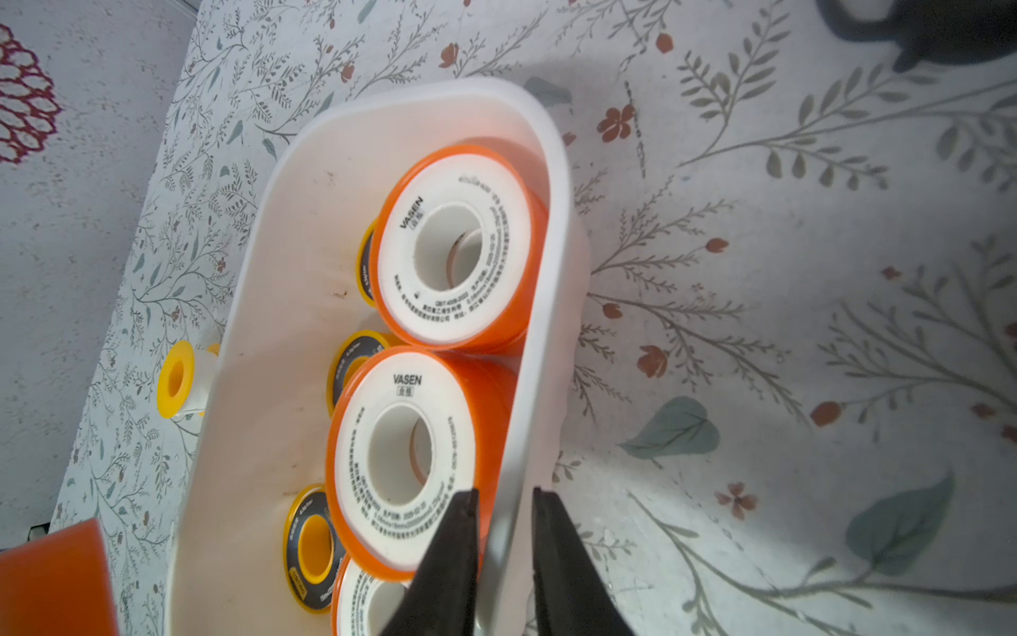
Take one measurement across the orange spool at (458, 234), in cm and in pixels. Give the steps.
Actual size: about 7.1 cm
Opposite edges: (438, 349), (474, 145)
Size in pixels = sqrt((474 - 438)^2 + (349 - 145)^2) = 207 px
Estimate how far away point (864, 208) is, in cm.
11.5
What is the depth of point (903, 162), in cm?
11.3
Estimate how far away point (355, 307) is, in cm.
21.5
